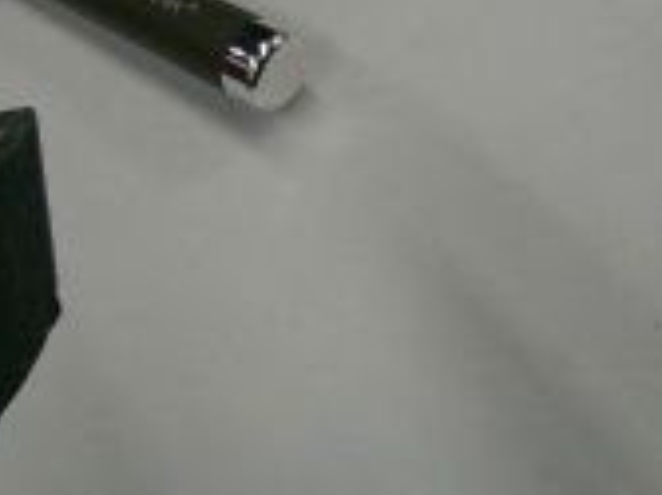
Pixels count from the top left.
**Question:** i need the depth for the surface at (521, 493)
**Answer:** 15.2 cm

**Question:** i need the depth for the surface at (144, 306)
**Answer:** 18.4 cm

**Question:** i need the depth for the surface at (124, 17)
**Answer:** 20.1 cm

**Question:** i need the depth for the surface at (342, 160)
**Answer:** 18.7 cm

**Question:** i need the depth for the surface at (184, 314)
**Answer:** 18.2 cm

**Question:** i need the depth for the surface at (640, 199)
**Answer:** 16.7 cm

